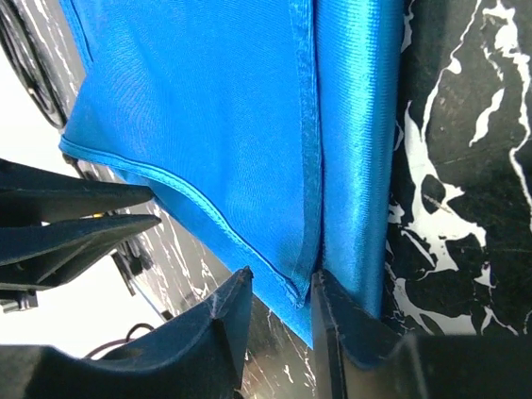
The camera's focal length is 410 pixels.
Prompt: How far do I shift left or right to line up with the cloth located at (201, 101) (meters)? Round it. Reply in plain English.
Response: The off-center distance of the cloth located at (201, 101) from the gripper centerline is 0.03 m left.

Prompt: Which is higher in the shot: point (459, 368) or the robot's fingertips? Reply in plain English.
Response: The robot's fingertips are higher in the shot.

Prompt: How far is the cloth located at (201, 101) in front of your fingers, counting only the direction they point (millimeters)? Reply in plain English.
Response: The axial distance from the jaws to the cloth located at (201, 101) is 57 mm.

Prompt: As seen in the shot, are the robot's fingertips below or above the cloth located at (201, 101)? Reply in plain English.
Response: In the shot, the robot's fingertips are below the cloth located at (201, 101).

